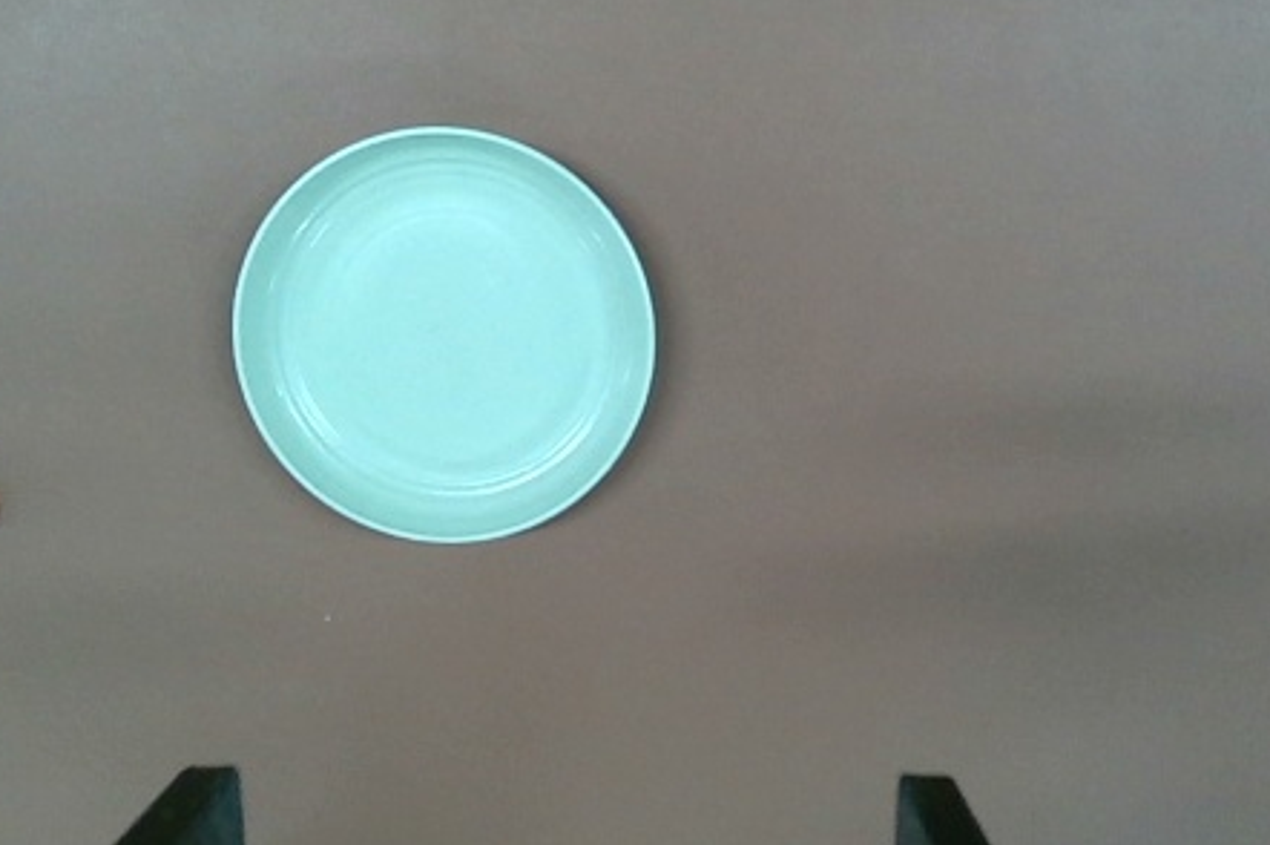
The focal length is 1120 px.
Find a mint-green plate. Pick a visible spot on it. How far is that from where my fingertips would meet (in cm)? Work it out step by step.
Where the fingertips would meet: at (580, 800), depth ≈ 16.4 cm
Mint-green plate: at (446, 303), depth ≈ 54.1 cm
Ahead = object depth − fingertip depth = 54.1 − 16.4 = 37.7 cm
Right of the fingertips ≈ -9.0 cm
Down from the fingertips ≈ -10.4 cm
Straight-line distance = √(ahead² + right² + down²) = √(37.7² + (-9.0)² + (-10.4)²) = 40.1 cm
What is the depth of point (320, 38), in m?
0.521
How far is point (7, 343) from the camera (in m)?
0.549
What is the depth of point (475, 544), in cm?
57.3
